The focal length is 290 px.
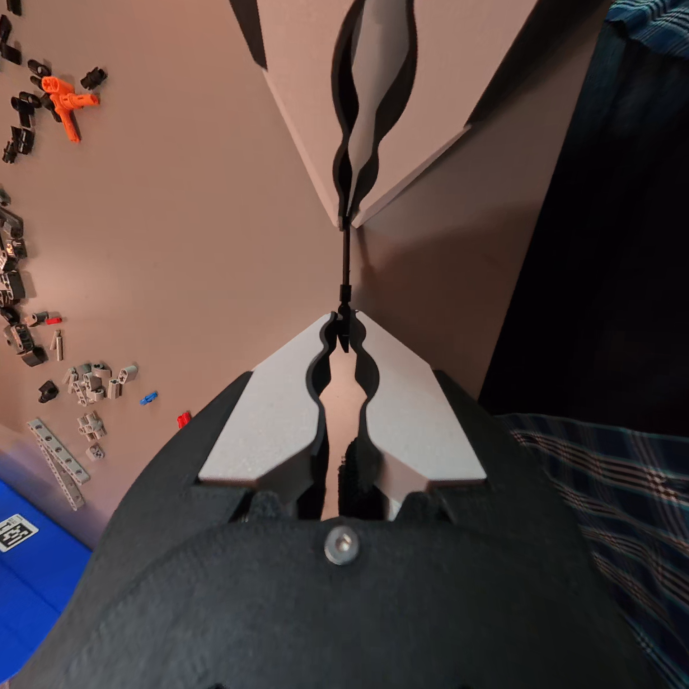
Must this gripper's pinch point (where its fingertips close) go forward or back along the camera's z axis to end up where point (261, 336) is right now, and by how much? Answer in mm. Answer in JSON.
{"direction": "forward", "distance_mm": 26}

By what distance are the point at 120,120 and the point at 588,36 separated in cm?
23.0

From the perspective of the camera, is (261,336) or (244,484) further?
(261,336)

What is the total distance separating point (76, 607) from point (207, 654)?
25mm

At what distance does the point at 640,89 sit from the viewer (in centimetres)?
16.8

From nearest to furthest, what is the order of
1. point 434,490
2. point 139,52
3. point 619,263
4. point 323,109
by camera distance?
point 434,490
point 323,109
point 619,263
point 139,52

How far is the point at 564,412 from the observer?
12.5cm

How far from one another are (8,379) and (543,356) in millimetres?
477

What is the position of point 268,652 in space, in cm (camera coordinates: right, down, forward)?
(-1.0, 4.1, 3.9)

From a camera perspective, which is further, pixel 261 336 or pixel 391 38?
pixel 261 336

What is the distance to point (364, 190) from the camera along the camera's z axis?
107mm

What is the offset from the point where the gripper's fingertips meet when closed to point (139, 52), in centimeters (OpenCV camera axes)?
(-11.1, -14.2, 0.4)

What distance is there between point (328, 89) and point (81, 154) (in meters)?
0.208

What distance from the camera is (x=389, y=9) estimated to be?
11.5 cm

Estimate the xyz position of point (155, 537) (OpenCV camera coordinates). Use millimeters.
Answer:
(-35, 36, 54)

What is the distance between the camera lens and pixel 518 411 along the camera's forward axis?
14.0cm

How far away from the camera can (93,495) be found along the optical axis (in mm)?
306

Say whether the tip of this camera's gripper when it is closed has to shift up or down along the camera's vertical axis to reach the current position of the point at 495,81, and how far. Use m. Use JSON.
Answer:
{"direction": "up", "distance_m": 0.049}

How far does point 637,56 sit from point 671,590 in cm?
27.3

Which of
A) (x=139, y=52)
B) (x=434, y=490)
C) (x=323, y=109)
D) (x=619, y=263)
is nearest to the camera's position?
(x=434, y=490)

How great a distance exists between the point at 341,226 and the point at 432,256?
44mm

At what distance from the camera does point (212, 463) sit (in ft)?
0.218

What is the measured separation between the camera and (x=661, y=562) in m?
0.100

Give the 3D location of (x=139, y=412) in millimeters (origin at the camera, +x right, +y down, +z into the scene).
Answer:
(-170, 56, 240)

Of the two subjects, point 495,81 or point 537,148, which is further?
point 537,148

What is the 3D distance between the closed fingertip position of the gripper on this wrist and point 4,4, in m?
0.288

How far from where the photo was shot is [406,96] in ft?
0.261
